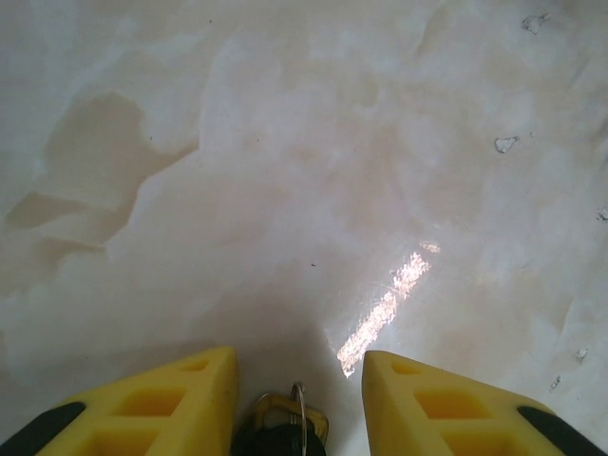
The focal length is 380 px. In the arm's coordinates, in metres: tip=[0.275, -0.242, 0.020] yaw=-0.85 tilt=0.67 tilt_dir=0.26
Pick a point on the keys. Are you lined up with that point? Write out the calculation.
Keys: pixel (282, 440)
Where the gripper would land, going straight down: (291, 361)
Offset right in the image ≈ -0.005 m
Offset up in the image ≈ -0.017 m
Image right, in the arm's axes = (cos(yaw), sin(yaw)) = (cos(-0.85), sin(-0.85)) = (0.660, -0.751)
Image up, in the arm's axes = (-sin(yaw), cos(yaw)) = (0.751, 0.660)
Move = offset right × image right + offset up × image up = -0.005 × (0.660, -0.751) + (-0.017) × (0.751, 0.660) = (-0.016, -0.007) m
Target = tip + move = (0.275, -0.242) + (-0.016, -0.007) = (0.259, -0.249) m
Distance to move = √((-0.016)² + (-0.007)²) = 0.017 m
Lined up (within 0.02 m)? 0.017 < 0.02, so yes
